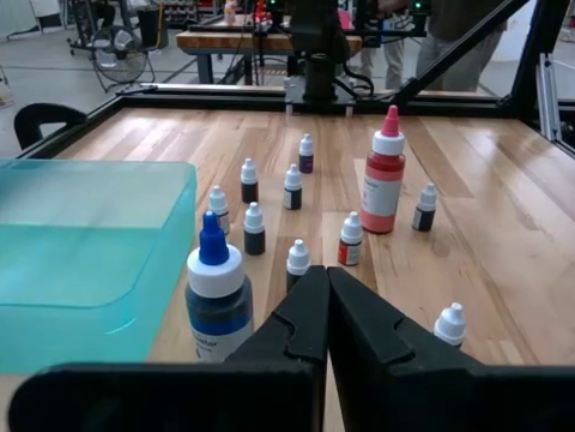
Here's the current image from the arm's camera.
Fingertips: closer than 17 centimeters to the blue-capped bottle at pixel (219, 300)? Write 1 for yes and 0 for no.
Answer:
1
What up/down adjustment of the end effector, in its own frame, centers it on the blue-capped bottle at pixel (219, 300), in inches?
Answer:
Go 1.7 inches down.
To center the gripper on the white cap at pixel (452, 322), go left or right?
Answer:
It's right for the white cap at pixel (452, 322).
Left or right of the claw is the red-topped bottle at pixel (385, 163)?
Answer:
Easy: right.
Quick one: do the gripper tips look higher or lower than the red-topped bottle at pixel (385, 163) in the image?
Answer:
The gripper tips are lower in the image.
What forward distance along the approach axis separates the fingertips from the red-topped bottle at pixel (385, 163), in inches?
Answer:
9.6 inches forward.
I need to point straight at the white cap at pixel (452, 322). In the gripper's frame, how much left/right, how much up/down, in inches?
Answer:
It's 3.3 inches right and 3.2 inches down.
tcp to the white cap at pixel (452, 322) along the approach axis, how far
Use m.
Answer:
0.103 meters or so.
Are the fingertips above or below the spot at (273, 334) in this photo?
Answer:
The fingertips appear above the spot at (273, 334) in the photo.
